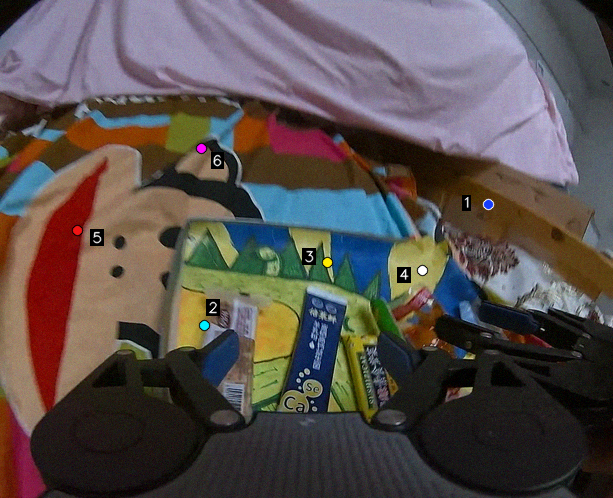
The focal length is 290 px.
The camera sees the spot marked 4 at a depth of 38.6 centimeters.
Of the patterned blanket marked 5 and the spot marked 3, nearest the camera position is the patterned blanket marked 5.
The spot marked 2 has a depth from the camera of 24.1 centimeters.
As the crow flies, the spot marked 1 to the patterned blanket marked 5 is 73.0 centimeters.
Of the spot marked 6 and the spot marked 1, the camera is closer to the spot marked 6.
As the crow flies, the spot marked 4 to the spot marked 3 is 14.6 centimeters.
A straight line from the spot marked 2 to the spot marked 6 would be 23.3 centimeters long.
